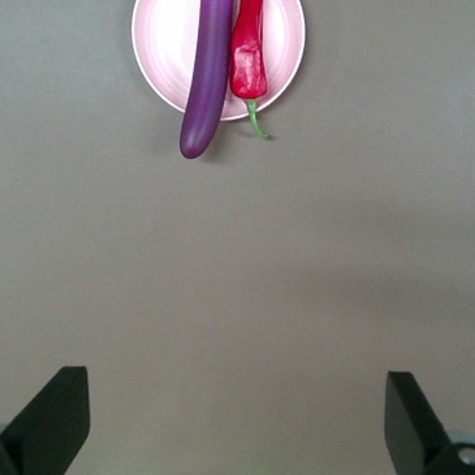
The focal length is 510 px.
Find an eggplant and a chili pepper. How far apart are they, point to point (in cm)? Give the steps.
Eggplant: pixel (211, 64), depth ~ 54.7 cm
Chili pepper: pixel (249, 83), depth ~ 56.2 cm
Difference in the image plane ~ 4.4 cm
Depth difference = 56.2 - 54.7 = 1.5 cm
Total distance = sqrt(difference in the image plane**2 + depth difference**2) = sqrt(4.4**2 + 1.5**2) = 4.6 cm
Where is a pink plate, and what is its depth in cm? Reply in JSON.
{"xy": [165, 14], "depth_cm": 59.1}
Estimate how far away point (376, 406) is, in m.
0.679
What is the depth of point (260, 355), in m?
0.665
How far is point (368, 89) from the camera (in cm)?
61.6
